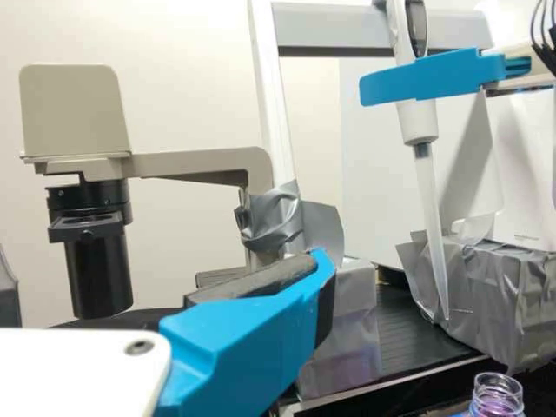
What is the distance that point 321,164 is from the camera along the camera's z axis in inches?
47.07

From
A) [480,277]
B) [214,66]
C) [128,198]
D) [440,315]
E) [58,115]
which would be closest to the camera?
[58,115]

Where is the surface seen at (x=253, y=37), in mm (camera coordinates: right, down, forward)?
(-24, -168, 375)

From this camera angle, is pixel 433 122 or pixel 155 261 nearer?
pixel 433 122

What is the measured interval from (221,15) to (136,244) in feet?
2.25

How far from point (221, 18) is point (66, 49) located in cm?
41.6

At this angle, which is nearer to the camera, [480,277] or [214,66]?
[480,277]

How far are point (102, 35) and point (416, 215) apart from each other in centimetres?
92.2

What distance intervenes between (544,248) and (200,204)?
87.5 cm

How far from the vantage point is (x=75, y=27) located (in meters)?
0.99

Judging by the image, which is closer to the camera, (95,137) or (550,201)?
(95,137)

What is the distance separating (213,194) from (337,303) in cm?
81.0

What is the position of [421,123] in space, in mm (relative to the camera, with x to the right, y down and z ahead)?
(136, -81, 362)

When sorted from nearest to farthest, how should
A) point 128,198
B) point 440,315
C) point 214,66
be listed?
point 128,198 → point 440,315 → point 214,66

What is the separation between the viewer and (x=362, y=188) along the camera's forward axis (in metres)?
0.67

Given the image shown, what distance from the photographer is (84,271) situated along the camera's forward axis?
30.1cm

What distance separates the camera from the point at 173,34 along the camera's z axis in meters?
1.05

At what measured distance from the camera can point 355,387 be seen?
14.74 inches

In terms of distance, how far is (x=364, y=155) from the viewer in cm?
66.4

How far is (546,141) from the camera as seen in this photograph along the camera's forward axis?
422 mm

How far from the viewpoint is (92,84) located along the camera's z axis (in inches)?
11.28

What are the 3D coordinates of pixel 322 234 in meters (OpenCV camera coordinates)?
(0.037, 0.022, 0.312)

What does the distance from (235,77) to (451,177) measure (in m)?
0.75
